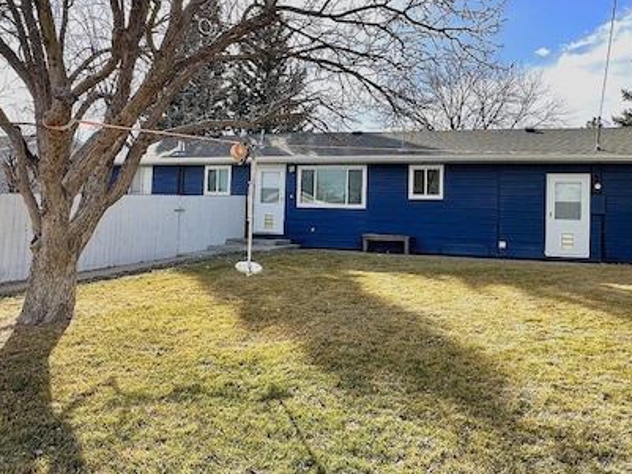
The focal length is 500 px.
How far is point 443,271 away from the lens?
9.08 m

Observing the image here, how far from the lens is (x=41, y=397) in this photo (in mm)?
3501

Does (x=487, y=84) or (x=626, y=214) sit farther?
(x=487, y=84)

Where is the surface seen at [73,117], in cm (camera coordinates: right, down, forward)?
(-257, -129, 540)

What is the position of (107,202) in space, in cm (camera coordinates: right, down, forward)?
(-217, -38, 536)

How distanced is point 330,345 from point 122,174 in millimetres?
2787

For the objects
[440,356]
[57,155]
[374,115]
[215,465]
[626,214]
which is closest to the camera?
[215,465]

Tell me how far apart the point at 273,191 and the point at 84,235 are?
836 cm

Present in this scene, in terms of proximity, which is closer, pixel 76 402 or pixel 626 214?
pixel 76 402

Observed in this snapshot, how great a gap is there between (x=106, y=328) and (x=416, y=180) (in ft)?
28.3

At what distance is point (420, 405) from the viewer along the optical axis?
3.27m

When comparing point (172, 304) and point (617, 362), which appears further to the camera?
point (172, 304)

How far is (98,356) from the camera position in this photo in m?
4.27

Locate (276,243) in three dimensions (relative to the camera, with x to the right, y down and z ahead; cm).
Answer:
(-97, 12, 1282)

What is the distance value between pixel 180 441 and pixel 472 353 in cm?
248

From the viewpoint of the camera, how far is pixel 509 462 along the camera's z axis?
2.60 meters

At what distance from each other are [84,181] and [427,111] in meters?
3.87

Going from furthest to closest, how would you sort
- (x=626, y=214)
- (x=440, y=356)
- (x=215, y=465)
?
(x=626, y=214), (x=440, y=356), (x=215, y=465)

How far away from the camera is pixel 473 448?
2.74 m

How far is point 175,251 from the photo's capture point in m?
11.4

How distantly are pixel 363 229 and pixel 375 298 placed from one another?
6174 millimetres

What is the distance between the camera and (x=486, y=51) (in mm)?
5151

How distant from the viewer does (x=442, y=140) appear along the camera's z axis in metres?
12.4
